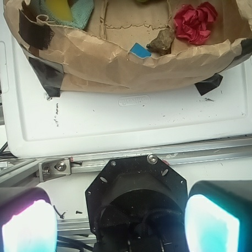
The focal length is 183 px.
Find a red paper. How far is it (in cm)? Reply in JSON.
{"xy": [195, 22], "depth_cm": 25.2}
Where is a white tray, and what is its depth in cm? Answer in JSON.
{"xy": [139, 118], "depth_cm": 29.1}
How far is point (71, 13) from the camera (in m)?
0.267
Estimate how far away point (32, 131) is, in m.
0.292
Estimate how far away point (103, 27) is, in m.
0.284
